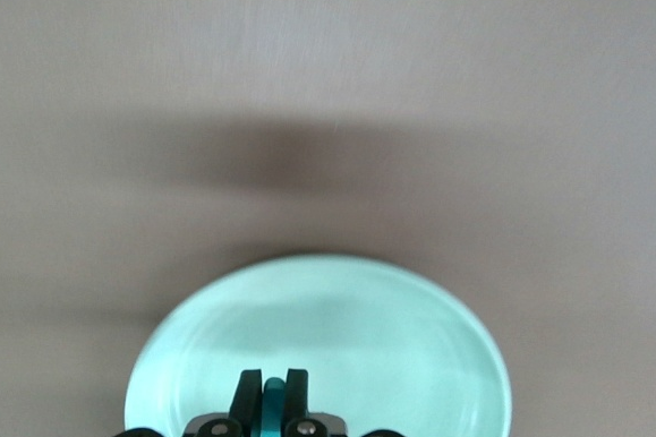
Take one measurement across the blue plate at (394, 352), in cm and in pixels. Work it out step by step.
True span ≈ 17.5 cm
Opposite edges: (152, 335), (507, 381)
Span in pixels = √((507 - 152)² + (381 - 335)²) = 358 px
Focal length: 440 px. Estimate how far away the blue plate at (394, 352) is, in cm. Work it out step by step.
Distance from the camera = focal length × true span / span in pixels = 440 × 17.5 / 358 = 21.5 cm
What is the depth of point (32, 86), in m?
0.195
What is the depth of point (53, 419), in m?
0.253
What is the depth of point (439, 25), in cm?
18.7
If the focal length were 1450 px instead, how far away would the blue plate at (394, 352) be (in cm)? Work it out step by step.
Distance from the camera = focal length × true span / span in pixels = 1450 × 17.5 / 358 = 70.9 cm
